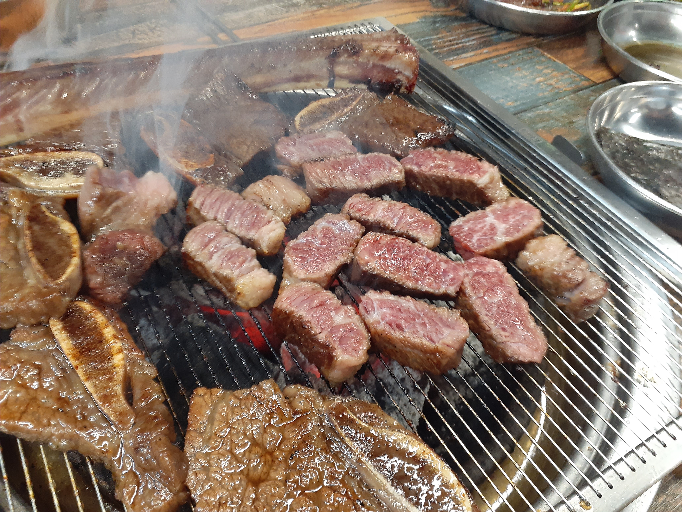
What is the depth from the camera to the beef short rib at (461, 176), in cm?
29.9
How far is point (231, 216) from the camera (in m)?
0.26
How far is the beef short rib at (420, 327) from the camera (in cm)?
23.4
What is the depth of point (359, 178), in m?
0.29
